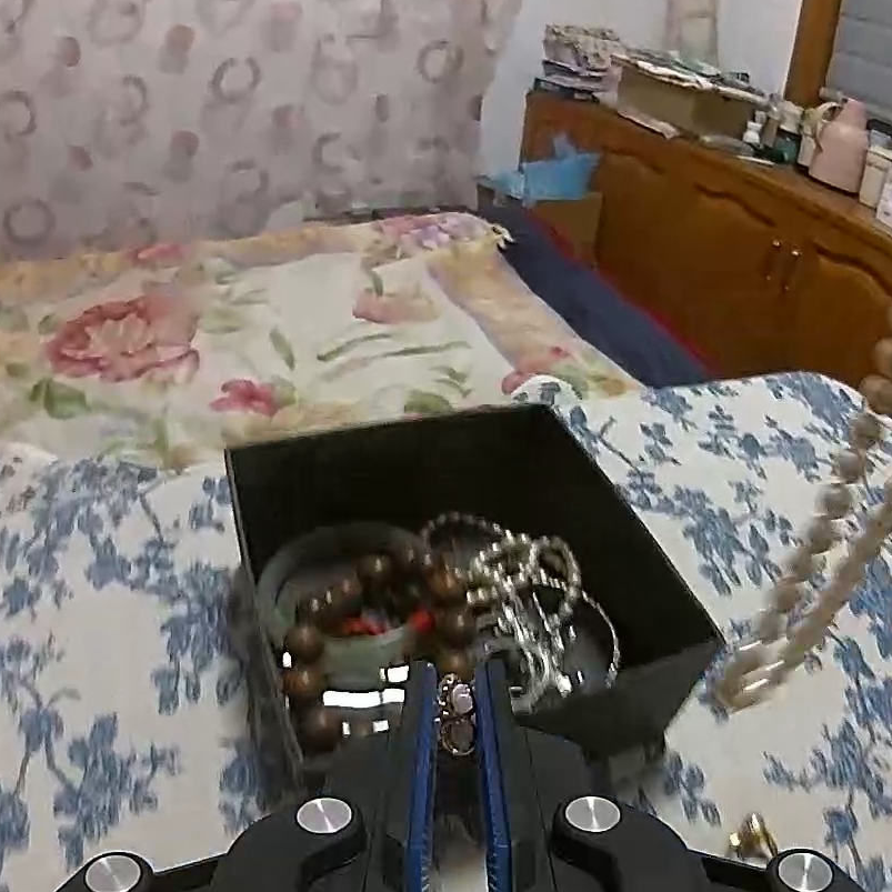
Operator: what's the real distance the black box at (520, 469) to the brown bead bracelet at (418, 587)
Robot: Approx. 0.08 metres.
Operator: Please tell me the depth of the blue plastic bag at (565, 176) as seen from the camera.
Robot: Approx. 1.77 metres.
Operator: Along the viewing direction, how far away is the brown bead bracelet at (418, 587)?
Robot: Approx. 0.24 metres.
